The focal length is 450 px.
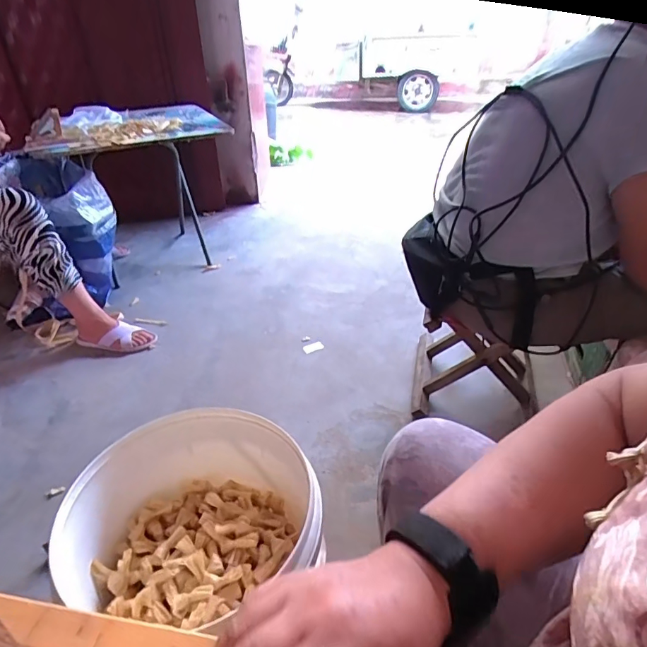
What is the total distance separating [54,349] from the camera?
4.092 feet

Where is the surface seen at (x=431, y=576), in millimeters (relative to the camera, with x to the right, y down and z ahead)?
(63, 148, 265)

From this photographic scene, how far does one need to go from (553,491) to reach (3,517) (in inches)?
37.67

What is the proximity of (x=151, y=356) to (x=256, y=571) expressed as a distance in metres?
0.804

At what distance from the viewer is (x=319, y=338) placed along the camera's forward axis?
130.8 cm

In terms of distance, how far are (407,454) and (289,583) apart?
22.7 cm

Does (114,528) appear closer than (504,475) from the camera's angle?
No

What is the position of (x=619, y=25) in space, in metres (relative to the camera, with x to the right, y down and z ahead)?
(0.459, -0.463, 0.706)

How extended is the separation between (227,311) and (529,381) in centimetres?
88.5

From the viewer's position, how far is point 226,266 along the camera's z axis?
164.5 centimetres

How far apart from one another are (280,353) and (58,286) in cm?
60.0

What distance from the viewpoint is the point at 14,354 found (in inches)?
48.68

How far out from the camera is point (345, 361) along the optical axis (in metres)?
1.235

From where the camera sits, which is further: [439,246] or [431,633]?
[439,246]

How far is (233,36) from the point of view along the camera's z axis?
1.717m

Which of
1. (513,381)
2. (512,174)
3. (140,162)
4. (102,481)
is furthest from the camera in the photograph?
(140,162)

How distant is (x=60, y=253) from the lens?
3.786 feet

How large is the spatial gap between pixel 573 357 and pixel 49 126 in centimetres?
152.5

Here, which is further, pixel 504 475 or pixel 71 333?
pixel 71 333

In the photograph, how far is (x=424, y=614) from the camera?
0.247 meters

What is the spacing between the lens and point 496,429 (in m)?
1.043

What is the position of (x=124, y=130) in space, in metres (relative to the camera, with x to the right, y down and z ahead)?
(-0.591, -0.574, 1.352)

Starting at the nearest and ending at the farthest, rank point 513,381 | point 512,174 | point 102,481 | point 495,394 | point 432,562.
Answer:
point 432,562, point 102,481, point 512,174, point 513,381, point 495,394
